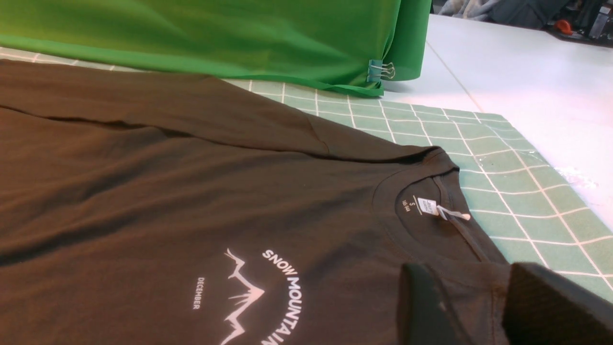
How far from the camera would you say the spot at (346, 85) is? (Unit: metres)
roughly 0.668 metres

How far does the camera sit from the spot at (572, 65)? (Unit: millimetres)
roughly 988 millimetres

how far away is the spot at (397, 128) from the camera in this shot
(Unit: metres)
roughly 0.593 metres

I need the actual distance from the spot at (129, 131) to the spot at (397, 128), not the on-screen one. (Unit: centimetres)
roughly 33.6 centimetres

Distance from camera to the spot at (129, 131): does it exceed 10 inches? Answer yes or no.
yes

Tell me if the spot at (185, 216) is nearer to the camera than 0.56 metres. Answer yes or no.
yes

